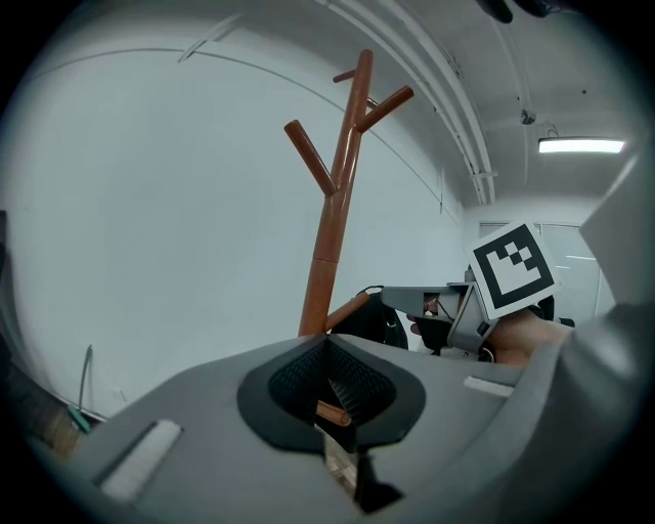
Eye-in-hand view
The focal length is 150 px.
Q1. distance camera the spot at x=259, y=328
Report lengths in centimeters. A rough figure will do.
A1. approx. 57 centimetres

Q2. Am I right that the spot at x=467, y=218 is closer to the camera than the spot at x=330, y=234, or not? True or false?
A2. false

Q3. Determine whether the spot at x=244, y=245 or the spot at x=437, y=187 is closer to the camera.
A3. the spot at x=244, y=245

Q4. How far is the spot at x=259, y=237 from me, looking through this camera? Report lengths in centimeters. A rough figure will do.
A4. approx. 55 centimetres

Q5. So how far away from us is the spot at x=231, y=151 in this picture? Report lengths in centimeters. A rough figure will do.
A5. approx. 45 centimetres

